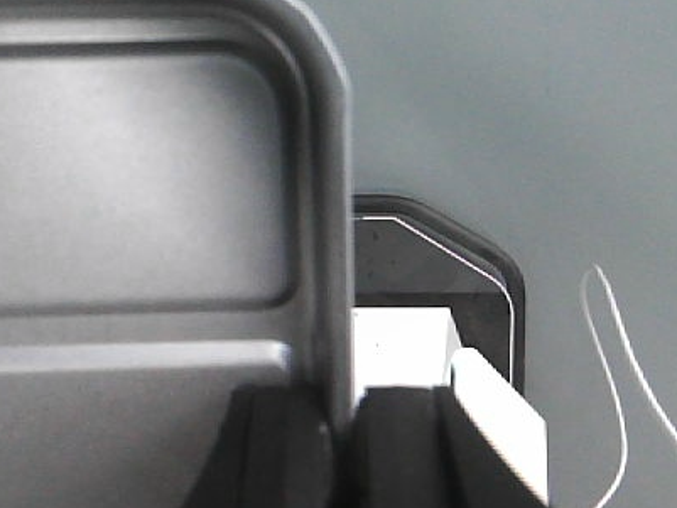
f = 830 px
From the viewpoint of this photo, the point at (279,394) is 10.9cm away.
In camera coordinates, the point at (95,122) has a depth of 11.2cm.
The camera sees the point at (252,274) at a depth of 11.7cm.
Measured in 3D, the distance from the point at (85,311) to the point at (314,277) is 3.3cm.
Seen from the camera, the point at (314,277) lies at a depth of 11.4cm.
Looking through the camera, the point at (85,311) is about 11.8cm away.
The distance from the camera to the point at (277,294) comes out to 11.7cm.
